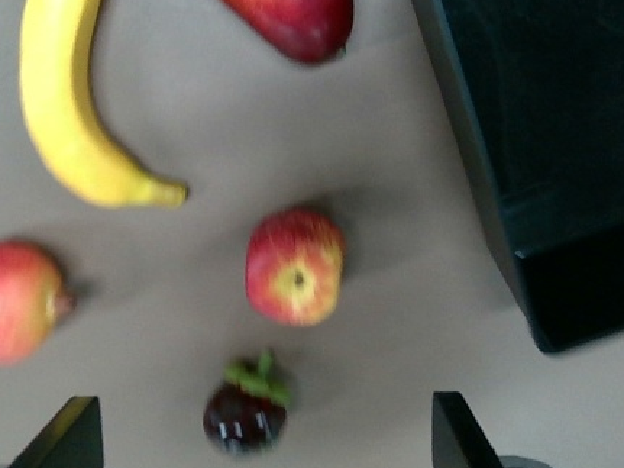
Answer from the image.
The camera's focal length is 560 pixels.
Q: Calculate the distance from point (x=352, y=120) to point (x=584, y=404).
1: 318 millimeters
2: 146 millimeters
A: 1
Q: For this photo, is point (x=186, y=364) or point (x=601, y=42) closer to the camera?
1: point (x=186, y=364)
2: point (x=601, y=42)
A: 2
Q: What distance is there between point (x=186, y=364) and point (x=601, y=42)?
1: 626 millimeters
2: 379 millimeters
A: 2
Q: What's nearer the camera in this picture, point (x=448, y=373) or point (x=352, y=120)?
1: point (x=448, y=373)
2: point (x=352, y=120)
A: 2
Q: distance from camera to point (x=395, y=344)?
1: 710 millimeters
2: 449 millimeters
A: 2
